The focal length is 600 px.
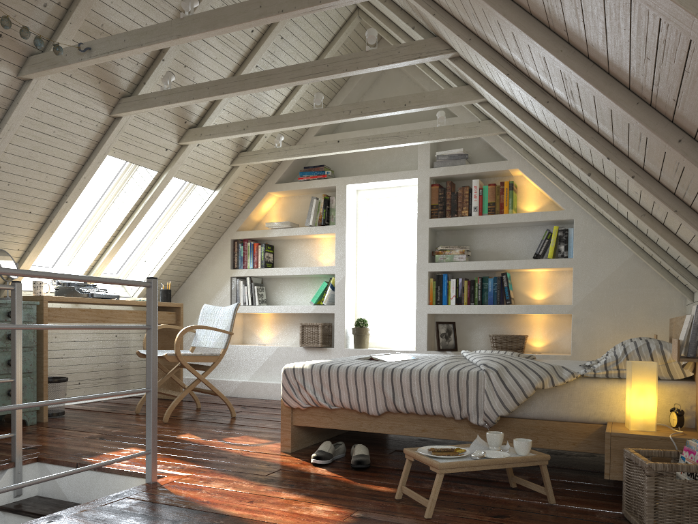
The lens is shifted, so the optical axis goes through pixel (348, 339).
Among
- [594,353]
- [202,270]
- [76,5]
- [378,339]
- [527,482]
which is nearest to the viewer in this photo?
[527,482]

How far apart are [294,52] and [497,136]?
1537mm

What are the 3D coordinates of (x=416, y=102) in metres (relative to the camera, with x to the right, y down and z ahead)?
(0.39, -1.35, 3.40)

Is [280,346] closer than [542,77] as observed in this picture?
No

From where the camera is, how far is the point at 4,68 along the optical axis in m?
2.96

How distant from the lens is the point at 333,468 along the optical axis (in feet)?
8.81

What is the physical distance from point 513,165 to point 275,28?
6.12 feet

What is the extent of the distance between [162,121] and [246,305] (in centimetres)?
181

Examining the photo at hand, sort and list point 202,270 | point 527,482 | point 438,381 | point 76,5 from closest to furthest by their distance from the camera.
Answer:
point 527,482
point 438,381
point 76,5
point 202,270

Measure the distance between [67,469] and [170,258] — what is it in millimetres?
2610

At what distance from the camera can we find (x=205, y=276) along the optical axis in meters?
5.45

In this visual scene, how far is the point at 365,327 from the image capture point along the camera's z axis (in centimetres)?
485

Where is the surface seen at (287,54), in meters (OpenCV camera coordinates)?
(-0.42, -1.98, 4.16)

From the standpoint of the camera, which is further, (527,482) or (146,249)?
(146,249)

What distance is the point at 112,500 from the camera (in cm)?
216

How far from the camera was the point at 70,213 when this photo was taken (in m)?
4.34

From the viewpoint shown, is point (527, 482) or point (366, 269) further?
point (366, 269)

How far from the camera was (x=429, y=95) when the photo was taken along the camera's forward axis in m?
3.37

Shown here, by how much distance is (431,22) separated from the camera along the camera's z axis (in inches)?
102

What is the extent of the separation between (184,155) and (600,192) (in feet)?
9.05

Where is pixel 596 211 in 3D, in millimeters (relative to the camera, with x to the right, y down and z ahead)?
(1495, -773, 3618)

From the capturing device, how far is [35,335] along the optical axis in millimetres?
3729

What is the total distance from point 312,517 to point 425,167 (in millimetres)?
3264
